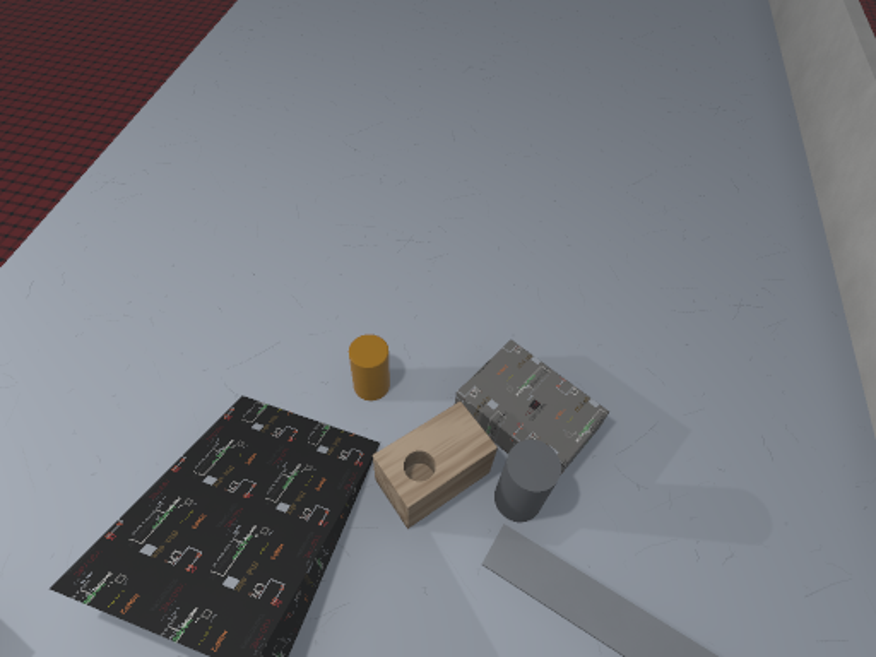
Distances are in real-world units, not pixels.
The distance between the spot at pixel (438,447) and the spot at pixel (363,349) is 101 mm.
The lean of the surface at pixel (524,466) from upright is 90 degrees.
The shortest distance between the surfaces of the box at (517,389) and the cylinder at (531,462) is 4 mm.
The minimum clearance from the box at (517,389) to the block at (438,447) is 13 mm.
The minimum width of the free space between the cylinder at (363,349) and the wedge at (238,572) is 32 mm.
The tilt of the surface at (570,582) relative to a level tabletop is 0 degrees.
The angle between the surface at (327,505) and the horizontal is 24 degrees.
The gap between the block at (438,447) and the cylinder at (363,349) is 59 mm.
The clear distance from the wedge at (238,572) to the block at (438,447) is 8 mm.
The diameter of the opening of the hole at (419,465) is 23 mm.
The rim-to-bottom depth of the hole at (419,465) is 24 mm.
